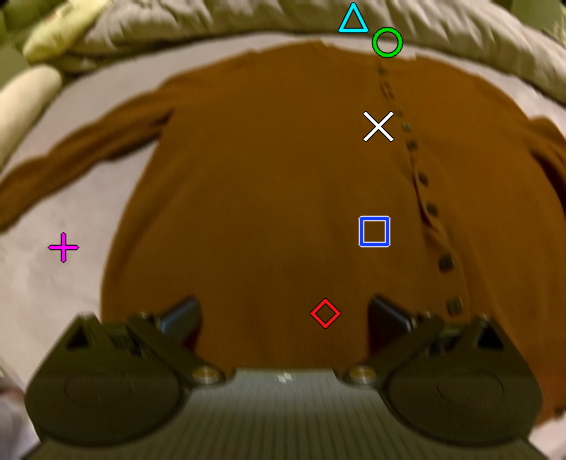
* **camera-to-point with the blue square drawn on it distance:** 0.172 meters
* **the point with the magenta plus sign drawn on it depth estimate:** 0.191 meters
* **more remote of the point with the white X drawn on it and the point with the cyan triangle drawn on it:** the point with the cyan triangle drawn on it
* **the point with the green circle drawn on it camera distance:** 0.391 meters
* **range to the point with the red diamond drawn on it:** 0.151 meters
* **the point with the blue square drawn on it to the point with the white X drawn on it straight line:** 0.122 meters
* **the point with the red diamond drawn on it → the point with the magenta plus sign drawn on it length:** 0.242 meters
